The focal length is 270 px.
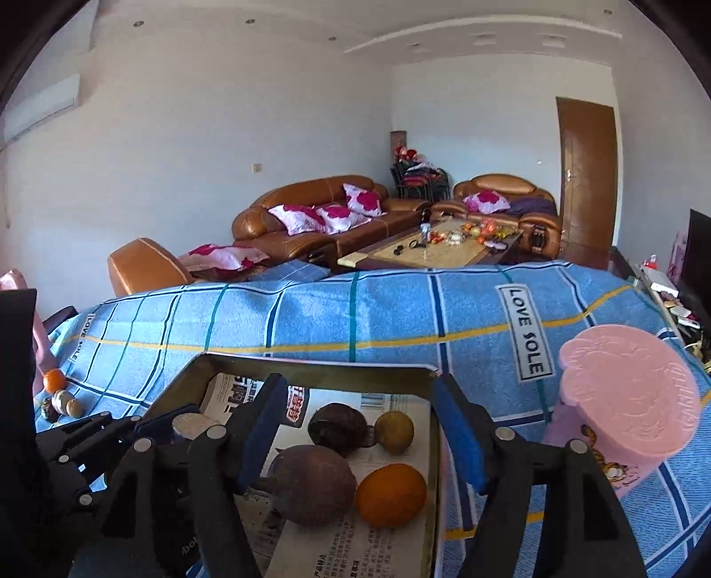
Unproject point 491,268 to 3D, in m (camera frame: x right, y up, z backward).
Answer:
(0.142, 0.040, -0.265)

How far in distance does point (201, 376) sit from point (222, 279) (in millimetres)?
1245

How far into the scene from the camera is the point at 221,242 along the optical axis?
2302 millimetres

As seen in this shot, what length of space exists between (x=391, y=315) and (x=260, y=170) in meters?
2.748

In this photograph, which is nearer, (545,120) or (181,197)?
(181,197)

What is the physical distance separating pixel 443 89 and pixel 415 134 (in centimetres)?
92.0

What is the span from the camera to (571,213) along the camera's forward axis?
2789mm

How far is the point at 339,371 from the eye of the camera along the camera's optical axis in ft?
0.628

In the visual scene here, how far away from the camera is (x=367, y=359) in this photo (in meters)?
0.226

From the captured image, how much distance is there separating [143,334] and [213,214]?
2324 millimetres

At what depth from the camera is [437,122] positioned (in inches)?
131.23

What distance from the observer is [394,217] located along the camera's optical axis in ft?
9.133

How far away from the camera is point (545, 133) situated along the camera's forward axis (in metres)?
2.487

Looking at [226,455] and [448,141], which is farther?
[448,141]

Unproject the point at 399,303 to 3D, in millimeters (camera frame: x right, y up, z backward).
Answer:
(38, 3, -248)

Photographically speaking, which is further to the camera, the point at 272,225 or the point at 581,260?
the point at 581,260

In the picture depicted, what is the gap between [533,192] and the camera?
2.707m

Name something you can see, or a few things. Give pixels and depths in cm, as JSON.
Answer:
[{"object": "dark wrinkled fruit", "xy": [340, 426], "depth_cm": 16.6}, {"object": "table", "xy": [400, 311], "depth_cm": 24.3}, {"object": "small brown fruit", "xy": [394, 431], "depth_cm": 16.0}, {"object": "round brown fruit", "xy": [313, 485], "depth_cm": 10.9}]
